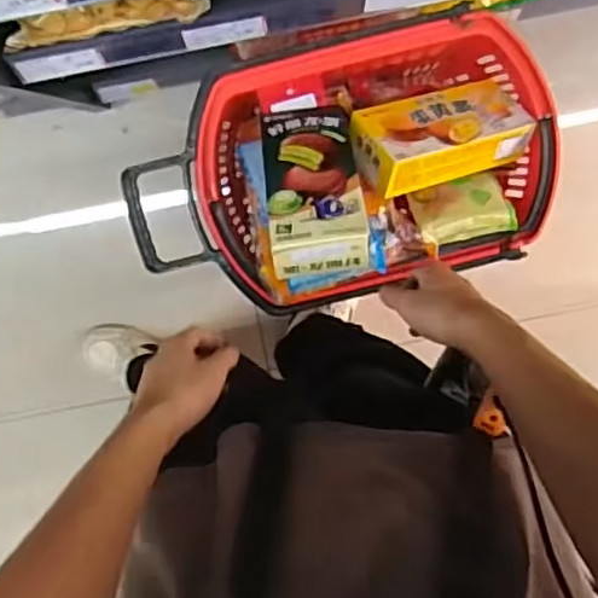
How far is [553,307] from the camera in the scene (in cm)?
147.2

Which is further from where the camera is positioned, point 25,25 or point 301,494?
point 25,25

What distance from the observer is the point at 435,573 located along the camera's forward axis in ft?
1.339

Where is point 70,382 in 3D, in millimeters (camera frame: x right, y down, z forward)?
(-469, 169, 1523)

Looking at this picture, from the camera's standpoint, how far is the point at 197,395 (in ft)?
1.936

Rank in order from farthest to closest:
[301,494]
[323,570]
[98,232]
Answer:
1. [98,232]
2. [301,494]
3. [323,570]

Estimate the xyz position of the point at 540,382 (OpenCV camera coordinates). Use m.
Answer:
(0.156, 0.053, 0.480)

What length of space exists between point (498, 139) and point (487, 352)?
1.569 ft

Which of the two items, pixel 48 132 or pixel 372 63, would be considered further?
pixel 48 132

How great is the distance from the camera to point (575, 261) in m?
1.440

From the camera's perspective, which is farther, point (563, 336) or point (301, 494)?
point (563, 336)

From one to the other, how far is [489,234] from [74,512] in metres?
0.692

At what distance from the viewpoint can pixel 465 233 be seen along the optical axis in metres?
0.968

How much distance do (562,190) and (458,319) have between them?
3.108ft

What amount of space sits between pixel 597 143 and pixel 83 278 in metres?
1.029

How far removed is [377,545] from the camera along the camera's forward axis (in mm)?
427

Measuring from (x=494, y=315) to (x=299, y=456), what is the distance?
0.599 feet

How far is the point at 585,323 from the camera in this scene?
1462 millimetres

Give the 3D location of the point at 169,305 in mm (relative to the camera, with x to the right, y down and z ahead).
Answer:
(-272, 11, 1552)

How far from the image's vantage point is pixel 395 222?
95.2 centimetres

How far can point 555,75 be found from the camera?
4.593 feet

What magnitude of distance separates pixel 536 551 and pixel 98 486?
0.270 meters

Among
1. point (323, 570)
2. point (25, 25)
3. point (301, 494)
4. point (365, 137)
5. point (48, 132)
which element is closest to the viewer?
point (323, 570)
